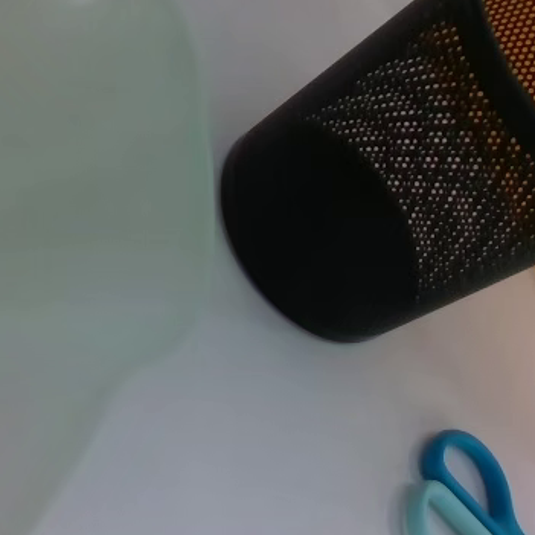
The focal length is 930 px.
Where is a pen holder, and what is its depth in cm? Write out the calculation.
Location: (438, 150)
Edges: (354, 49), (534, 266)
Size in the image = √((534 - 354)² + (266 - 49)²) = 282 px
Physical size ≈ 7.6 cm
Depth = focal length × physical size / size in the image = 930 × 7.6 / 282 = 25.1 cm
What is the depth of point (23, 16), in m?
0.247
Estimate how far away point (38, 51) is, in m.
0.251
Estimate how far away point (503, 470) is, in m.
0.308
